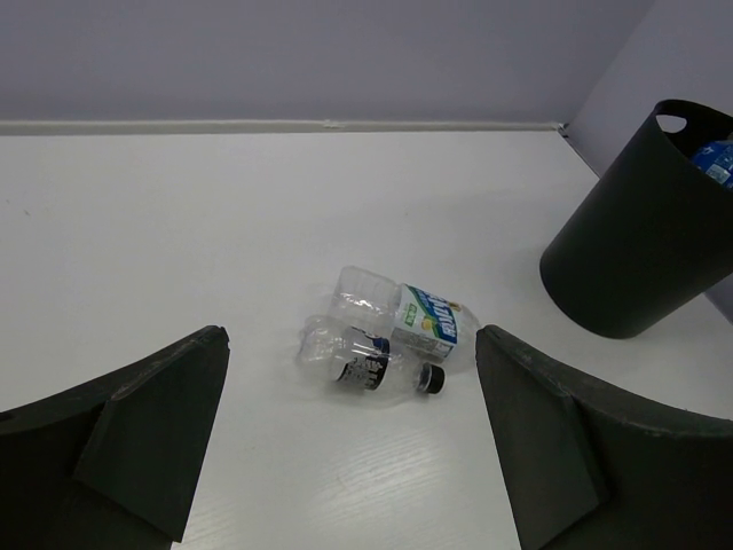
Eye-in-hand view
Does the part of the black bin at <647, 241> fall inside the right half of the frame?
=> yes
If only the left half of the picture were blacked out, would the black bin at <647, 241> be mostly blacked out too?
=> no
